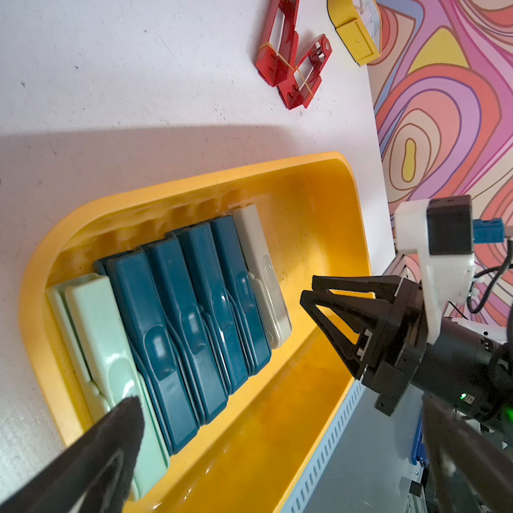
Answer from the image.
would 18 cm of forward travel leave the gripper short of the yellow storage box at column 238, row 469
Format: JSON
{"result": false}

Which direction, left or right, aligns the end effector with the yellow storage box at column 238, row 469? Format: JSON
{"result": "left"}

